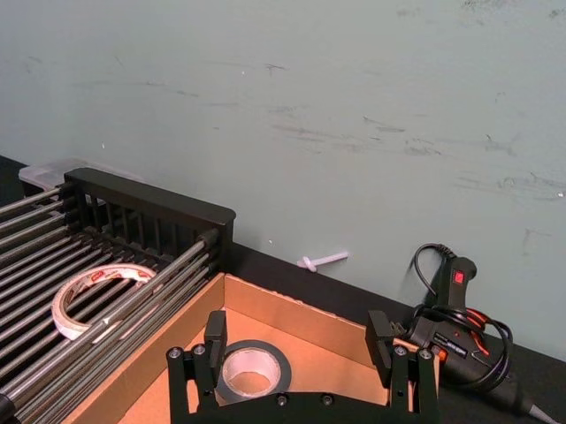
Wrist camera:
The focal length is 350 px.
The spot at pixel (x=190, y=232) or the spot at pixel (x=258, y=276): which one is nearer the camera?

The spot at pixel (x=190, y=232)

Distance from the spot at pixel (x=424, y=139) to the spot at pixel (x=363, y=122)?

Approximately 0.058 meters

The spot at pixel (x=190, y=232) to the spot at pixel (x=409, y=108), how far?

Approximately 0.238 meters

Which is farther from the spot the photo was taken from, the spot at pixel (x=363, y=122) or the spot at pixel (x=488, y=68)?

The spot at pixel (x=363, y=122)

distance camera the spot at pixel (x=409, y=108)

Approximately 0.311 meters

camera to the spot at pixel (x=424, y=139) distance pls

Approximately 0.315 meters

Tell me the distance between the spot at pixel (x=258, y=276) and the spot at pixel (x=488, y=68).

Approximately 0.298 meters

camera to the spot at pixel (x=276, y=302) distance pls

Approximately 0.319 meters

